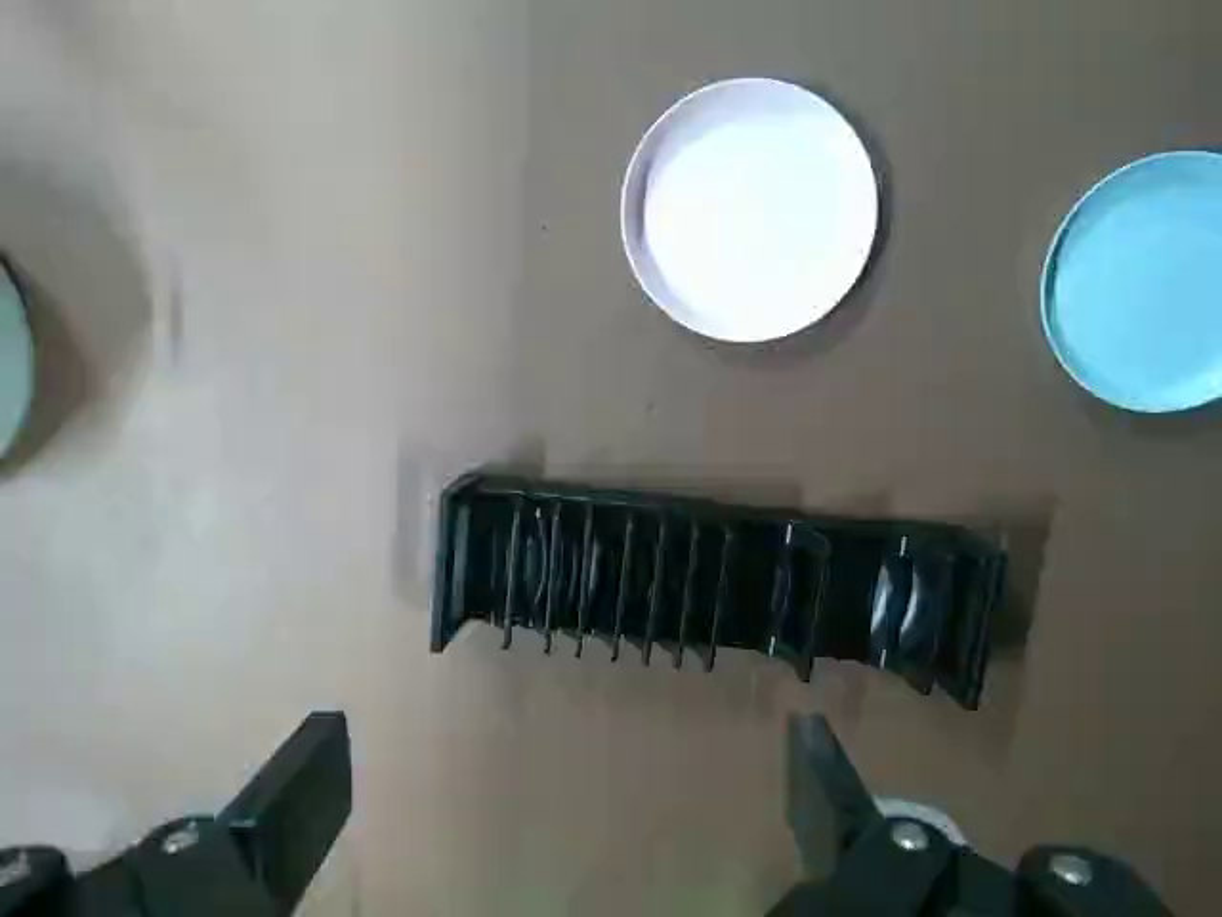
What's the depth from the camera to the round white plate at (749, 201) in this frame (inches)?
21.6 in
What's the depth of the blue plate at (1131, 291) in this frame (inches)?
21.7 in
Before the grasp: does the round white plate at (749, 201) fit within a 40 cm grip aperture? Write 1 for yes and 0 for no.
1
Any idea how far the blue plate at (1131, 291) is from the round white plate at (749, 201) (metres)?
0.295 m
